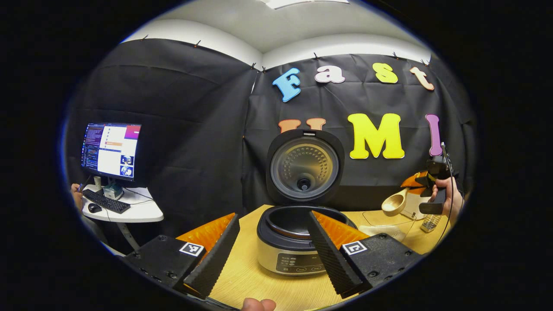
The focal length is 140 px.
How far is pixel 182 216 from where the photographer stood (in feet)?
2.04

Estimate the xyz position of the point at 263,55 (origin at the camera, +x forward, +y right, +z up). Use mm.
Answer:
(1661, -194, 1893)

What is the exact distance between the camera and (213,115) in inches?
31.56

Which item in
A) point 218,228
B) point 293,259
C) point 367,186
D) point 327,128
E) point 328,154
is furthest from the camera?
point 327,128

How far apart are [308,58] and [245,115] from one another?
85.5cm

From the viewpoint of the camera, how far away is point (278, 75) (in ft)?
3.23

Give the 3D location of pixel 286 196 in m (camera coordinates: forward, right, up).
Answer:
(0.360, 0.031, -0.124)

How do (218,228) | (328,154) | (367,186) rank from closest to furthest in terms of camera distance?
(218,228) → (328,154) → (367,186)

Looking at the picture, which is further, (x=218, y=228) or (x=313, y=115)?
(x=313, y=115)

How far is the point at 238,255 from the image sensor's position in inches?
10.37

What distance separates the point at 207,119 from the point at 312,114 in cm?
67.0

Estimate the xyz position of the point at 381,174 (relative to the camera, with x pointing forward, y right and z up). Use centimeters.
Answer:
(54.9, 54.7, -10.1)

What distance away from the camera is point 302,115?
2.762 ft

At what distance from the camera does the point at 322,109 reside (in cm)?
77.6

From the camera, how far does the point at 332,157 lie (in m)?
0.33

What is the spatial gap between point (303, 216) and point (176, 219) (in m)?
0.77

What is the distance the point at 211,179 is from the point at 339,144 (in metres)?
0.76

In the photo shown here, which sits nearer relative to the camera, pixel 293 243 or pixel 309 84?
pixel 293 243

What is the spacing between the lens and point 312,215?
13.7 centimetres

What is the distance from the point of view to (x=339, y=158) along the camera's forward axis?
1.069 feet

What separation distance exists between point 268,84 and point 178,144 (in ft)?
2.90

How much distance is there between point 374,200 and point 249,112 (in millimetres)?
1088

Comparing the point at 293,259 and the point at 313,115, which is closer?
the point at 293,259
